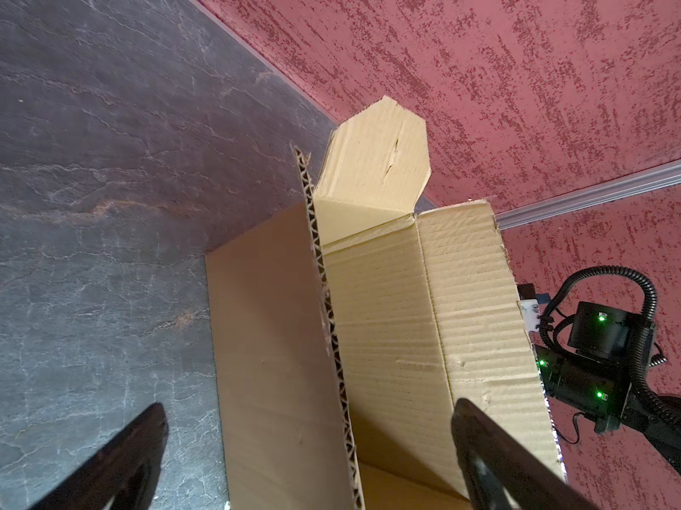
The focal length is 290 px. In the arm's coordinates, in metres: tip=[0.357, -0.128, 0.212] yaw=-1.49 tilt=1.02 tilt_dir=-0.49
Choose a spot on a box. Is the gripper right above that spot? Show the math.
Box: pixel (368, 317)
Going straight down, the gripper lands at: (144, 384)
Gap right in the picture: about 0.172 m
Gap up in the picture: about 0.055 m
Picture right, in the arm's axes = (cos(yaw), sin(yaw)) = (cos(-1.49), sin(-1.49)) = (0.081, -0.997)
Picture up, in the arm's axes = (-sin(yaw), cos(yaw)) = (0.997, 0.081)
Move = gap right * picture right + gap up * picture up = 0.172 * (0.081, -0.997) + 0.055 * (0.997, 0.081) = (0.069, -0.167) m
New position = tip + move = (0.357, -0.128) + (0.069, -0.167) = (0.426, -0.295) m
Length of the move = sqrt(0.069^2 + (-0.167)^2) = 0.181 m
Lined up (within 0.02 m)? 0.181 >= 0.02, so no
